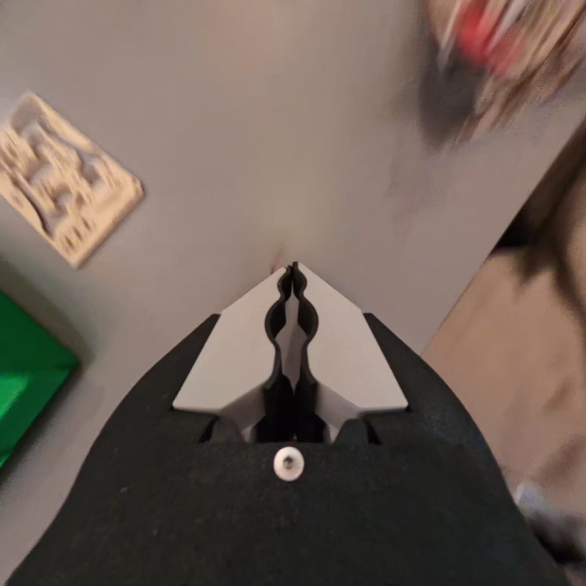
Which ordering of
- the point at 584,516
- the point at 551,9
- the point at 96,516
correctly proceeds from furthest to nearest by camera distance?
the point at 584,516, the point at 551,9, the point at 96,516

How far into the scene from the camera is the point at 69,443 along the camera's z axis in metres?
0.192

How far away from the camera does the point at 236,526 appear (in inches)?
1.65

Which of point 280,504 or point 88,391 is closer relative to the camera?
point 280,504

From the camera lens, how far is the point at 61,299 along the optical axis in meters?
0.214

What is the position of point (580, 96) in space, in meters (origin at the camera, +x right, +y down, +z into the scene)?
(0.223, -0.153, 0.191)

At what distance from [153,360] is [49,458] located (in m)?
0.108

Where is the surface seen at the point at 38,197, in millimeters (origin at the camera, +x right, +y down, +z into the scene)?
(-236, -89, 229)

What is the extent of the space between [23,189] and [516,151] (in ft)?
1.413

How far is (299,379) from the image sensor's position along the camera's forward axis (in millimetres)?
183

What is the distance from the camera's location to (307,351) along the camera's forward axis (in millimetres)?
80

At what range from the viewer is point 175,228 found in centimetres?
21.4

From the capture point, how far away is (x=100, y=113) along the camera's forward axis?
0.239 metres

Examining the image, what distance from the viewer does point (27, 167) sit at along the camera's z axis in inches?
9.26

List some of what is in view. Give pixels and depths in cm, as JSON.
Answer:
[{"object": "flat wooden parts sheet", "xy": [60, 177], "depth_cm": 22.9}, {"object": "green box", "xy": [28, 374], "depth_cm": 15.0}, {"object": "grey table", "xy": [237, 142], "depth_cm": 21.9}]

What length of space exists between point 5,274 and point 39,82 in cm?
20.2

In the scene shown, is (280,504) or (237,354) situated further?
(237,354)
